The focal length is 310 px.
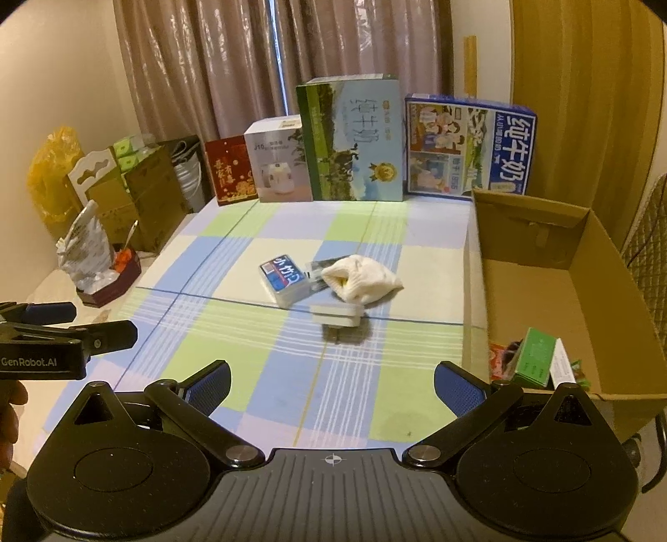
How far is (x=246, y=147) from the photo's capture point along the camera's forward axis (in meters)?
0.650

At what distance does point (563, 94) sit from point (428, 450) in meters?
0.825

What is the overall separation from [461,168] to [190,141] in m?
1.446

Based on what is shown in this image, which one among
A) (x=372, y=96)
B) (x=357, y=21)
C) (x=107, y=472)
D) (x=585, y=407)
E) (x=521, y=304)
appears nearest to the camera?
(x=107, y=472)

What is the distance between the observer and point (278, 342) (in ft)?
1.385

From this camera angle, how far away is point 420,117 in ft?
1.811

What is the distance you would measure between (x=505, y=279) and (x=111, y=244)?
1.383 m

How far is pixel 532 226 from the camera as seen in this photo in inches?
16.39

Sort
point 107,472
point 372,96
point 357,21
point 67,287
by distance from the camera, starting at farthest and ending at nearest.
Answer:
point 67,287
point 357,21
point 372,96
point 107,472

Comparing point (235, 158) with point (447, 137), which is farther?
point (235, 158)

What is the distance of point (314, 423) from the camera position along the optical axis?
0.328 meters

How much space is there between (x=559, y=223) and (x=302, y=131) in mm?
513

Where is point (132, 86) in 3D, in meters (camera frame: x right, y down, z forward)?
(-1.226, -1.244, 1.326)

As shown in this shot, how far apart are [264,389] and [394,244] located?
0.336m

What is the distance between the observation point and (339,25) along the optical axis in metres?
1.056

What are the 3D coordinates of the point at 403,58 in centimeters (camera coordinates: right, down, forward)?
(33.2, -107.6, 114.1)

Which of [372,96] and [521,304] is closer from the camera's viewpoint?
[521,304]

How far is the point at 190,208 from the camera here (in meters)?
1.548

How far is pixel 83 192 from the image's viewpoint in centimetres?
107.1

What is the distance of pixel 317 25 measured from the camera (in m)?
1.055

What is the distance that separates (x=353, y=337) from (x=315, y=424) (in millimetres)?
132

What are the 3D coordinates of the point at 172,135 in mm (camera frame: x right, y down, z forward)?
(-993, -960, 1597)
